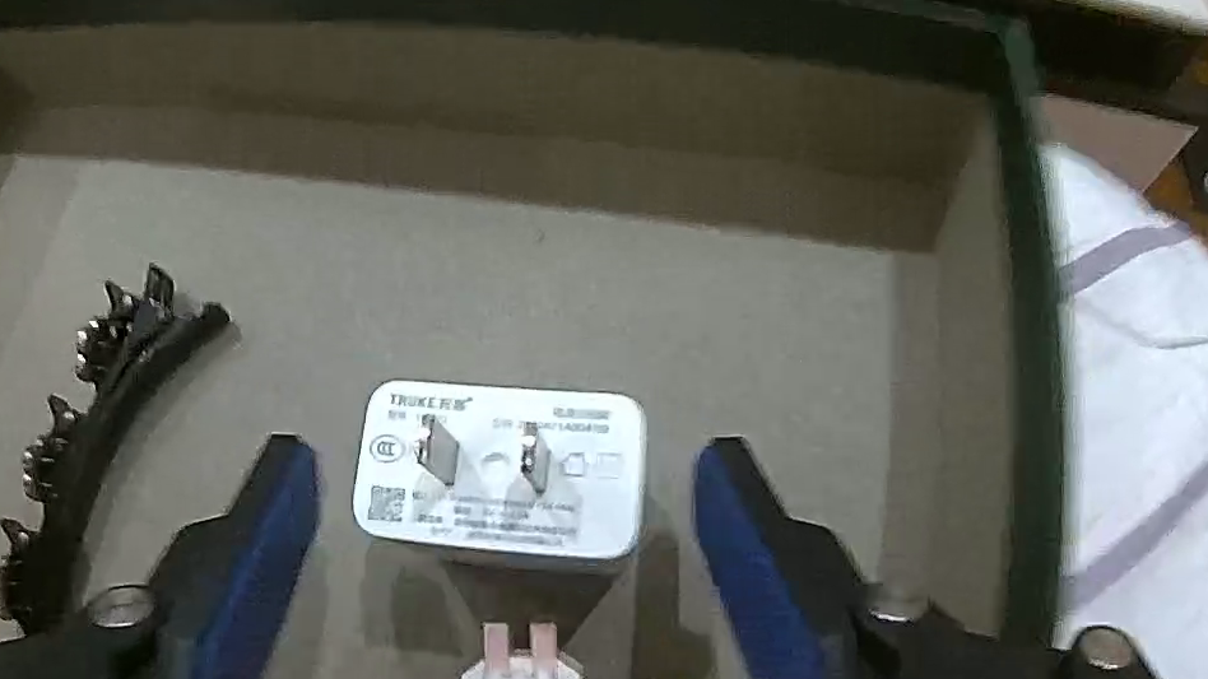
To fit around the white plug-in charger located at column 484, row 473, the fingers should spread 2.4 centimeters.
